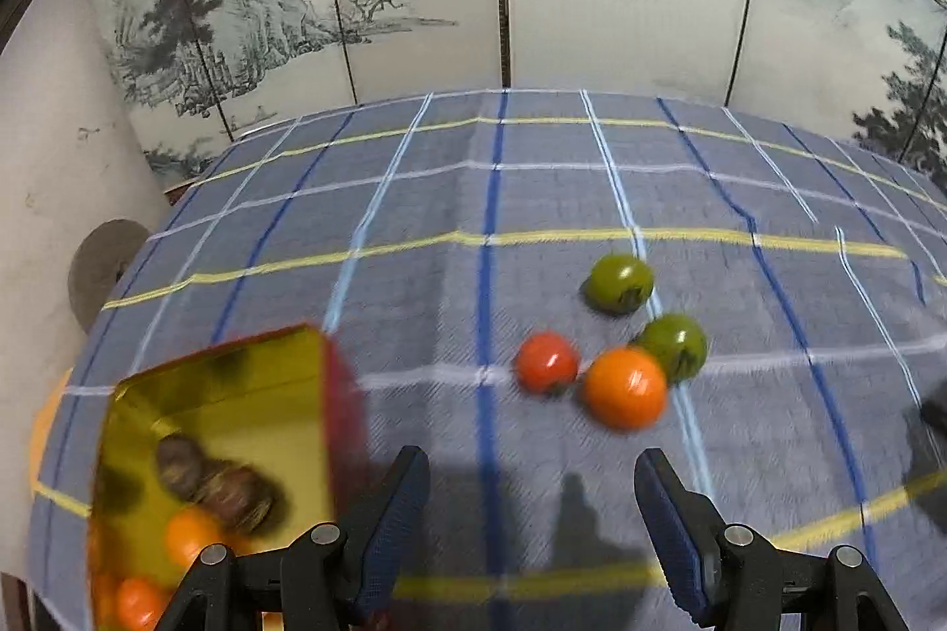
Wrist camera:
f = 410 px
### If the camera moved only as far as the painted folding screen is away, would it still fall short of the orange fruit @ <625, 388>?
no

### With the camera turning leftward, would whatever is at the centre of the current view leave the shot earlier or later than the orange fruit @ <625, 388>?
later

### In a NumPy image array indexed as img[row, col] with row 0 at the top, is the row index of the painted folding screen larger than that of the orange fruit @ <625, 388>?
no

### Would the lens need a longer focus distance for the orange fruit @ <625, 388> than for the painted folding screen?
no

